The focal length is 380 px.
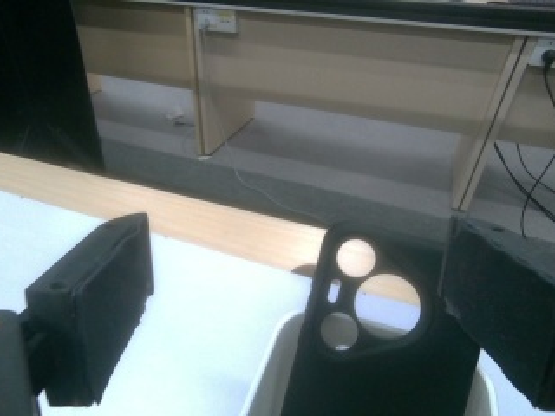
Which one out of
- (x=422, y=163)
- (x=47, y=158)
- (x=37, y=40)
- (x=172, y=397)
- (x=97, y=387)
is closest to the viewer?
(x=97, y=387)

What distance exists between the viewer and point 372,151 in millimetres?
2000

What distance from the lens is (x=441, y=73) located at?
1358mm

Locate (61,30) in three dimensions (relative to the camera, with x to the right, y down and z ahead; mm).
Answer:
(-691, -569, 1171)

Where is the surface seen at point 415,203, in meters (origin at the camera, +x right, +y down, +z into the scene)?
(0.580, -0.018, 1.614)

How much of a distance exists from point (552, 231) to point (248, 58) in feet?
4.48

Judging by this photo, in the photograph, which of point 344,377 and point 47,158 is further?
point 47,158

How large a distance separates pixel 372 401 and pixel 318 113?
2307 mm

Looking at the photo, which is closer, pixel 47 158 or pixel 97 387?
pixel 97 387

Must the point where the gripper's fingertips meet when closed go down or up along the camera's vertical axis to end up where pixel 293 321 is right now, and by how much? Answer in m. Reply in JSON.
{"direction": "down", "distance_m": 0.051}

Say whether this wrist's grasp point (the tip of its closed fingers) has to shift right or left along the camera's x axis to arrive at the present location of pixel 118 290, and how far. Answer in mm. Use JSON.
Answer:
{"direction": "left", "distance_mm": 37}

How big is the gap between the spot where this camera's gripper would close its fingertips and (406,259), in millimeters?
82

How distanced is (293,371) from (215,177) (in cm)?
156.8

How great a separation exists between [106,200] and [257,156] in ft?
4.77

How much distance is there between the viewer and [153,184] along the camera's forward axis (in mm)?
1648

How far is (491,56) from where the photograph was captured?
1.27m

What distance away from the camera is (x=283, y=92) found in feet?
5.17

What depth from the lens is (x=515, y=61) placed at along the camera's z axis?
124.3 centimetres

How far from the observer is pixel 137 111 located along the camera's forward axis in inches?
90.41

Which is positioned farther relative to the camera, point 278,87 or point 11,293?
point 278,87

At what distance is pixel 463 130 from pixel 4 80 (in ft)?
5.54

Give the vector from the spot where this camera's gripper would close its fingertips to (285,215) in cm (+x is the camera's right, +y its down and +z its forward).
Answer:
(2.5, 2.4, 138.6)

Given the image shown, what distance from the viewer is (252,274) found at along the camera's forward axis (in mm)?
344

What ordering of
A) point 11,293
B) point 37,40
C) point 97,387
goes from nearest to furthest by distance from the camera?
point 97,387 < point 11,293 < point 37,40

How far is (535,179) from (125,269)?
2071mm

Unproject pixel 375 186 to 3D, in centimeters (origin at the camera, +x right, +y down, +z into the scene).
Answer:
(43.7, -9.7, 171.0)

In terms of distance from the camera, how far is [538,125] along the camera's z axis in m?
1.30
